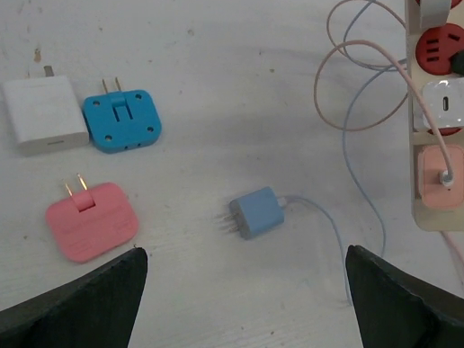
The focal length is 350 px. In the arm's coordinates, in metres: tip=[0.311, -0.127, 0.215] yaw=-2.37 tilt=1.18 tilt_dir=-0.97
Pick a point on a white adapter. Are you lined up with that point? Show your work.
White adapter: pixel (46, 115)
Going straight down, the gripper lands at: (166, 278)
Gap right in the image ≈ -0.116 m
Gap up in the image ≈ 0.126 m
Image right, in the arm's axes = (cos(yaw), sin(yaw)) = (cos(-2.37), sin(-2.37)) = (-0.717, -0.697)
Image up, in the arm's axes = (-sin(yaw), cos(yaw)) = (0.697, -0.717)
Move = gap right * image right + gap up * image up = -0.116 * (-0.717, -0.697) + 0.126 * (0.697, -0.717) = (0.171, -0.009) m
Target = tip + move = (0.311, -0.127) + (0.171, -0.009) = (0.482, -0.136) m
Length of the move = sqrt(0.171^2 + (-0.009)^2) = 0.171 m
Lined up (within 0.02 m)? 0.171 >= 0.02, so no
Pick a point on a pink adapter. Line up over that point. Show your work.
Pink adapter: pixel (92, 221)
Going straight down, the gripper lands at: (166, 278)
Gap right in the image ≈ -0.070 m
Gap up in the image ≈ 0.044 m
Image right, in the arm's axes = (cos(yaw), sin(yaw)) = (cos(-2.37), sin(-2.37)) = (-0.717, -0.697)
Image up, in the arm's axes = (-sin(yaw), cos(yaw)) = (0.697, -0.717)
Move = gap right * image right + gap up * image up = -0.070 * (-0.717, -0.697) + 0.044 * (0.697, -0.717) = (0.081, 0.017) m
Target = tip + move = (0.311, -0.127) + (0.081, 0.017) = (0.392, -0.110) m
Length of the move = sqrt(0.081^2 + 0.017^2) = 0.083 m
Already lined up (within 0.02 m)? 0.083 >= 0.02, so no
